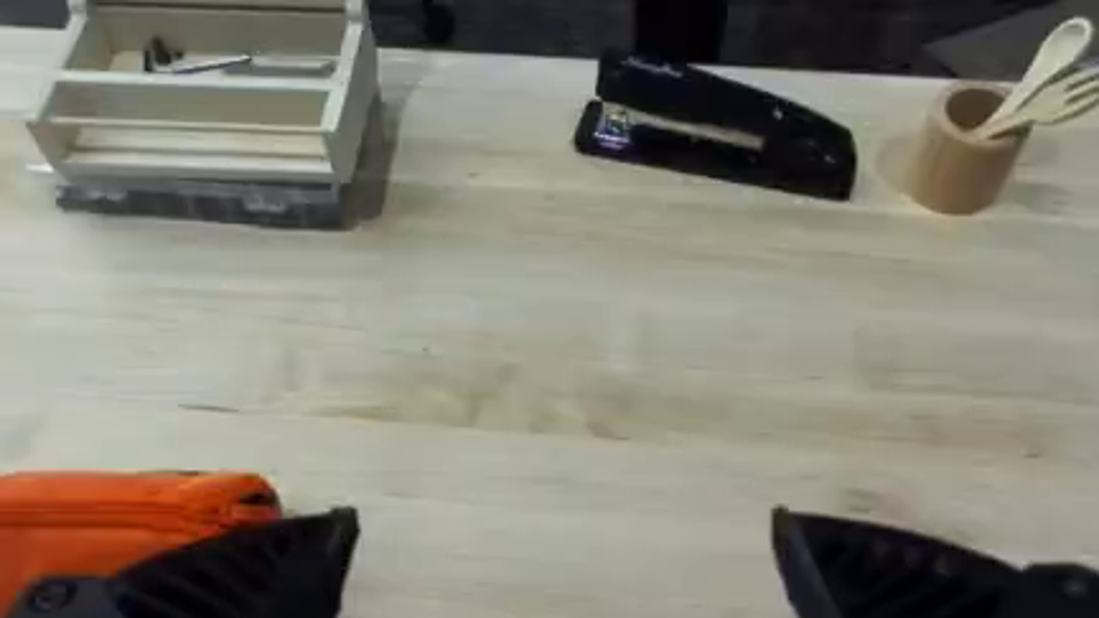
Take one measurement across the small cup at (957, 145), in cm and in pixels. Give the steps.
True size: about 5.8 cm
Endpoints: (923, 130), (1011, 170)
Size in the image = sqrt((1011 - 923)^2 + (170 - 130)^2) = 97 px
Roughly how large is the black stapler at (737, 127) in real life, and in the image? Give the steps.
True size: about 17.7 cm
Endpoints: (592, 100), (854, 149)
Size in the image = sqrt((854 - 592)^2 + (149 - 100)^2) = 267 px
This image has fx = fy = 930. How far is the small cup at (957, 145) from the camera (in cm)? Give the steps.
Depth = focal length * true size / size in the image = 930 * 5.8 / 97 = 55.6 cm
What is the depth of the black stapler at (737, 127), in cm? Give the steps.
Depth = focal length * true size / size in the image = 930 * 17.7 / 267 = 61.7 cm
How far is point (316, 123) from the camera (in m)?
0.562
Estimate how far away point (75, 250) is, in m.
0.591
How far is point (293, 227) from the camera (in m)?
0.598
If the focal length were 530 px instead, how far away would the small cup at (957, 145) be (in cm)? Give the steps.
Depth = focal length * true size / size in the image = 530 * 5.8 / 97 = 31.7 cm
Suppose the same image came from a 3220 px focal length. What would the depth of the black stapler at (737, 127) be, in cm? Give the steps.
Depth = focal length * true size / size in the image = 3220 * 17.7 / 267 = 213.5 cm
